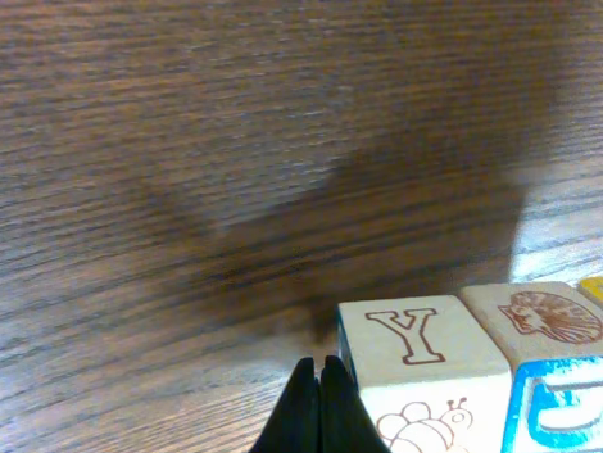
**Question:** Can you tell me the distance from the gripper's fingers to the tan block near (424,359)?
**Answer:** Something like 1.0 in.

